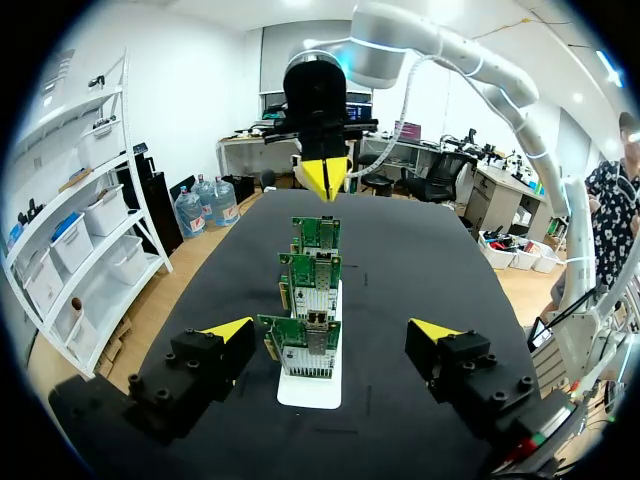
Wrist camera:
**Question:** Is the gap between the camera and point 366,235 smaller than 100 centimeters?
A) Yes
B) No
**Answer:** A

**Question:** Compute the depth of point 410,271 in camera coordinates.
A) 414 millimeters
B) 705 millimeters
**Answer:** A

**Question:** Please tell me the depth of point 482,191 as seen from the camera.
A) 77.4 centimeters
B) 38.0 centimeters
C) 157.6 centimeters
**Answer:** C

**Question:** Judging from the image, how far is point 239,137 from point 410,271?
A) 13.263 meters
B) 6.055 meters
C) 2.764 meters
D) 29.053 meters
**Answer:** C

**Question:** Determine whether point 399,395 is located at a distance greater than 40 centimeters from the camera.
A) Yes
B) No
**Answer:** B

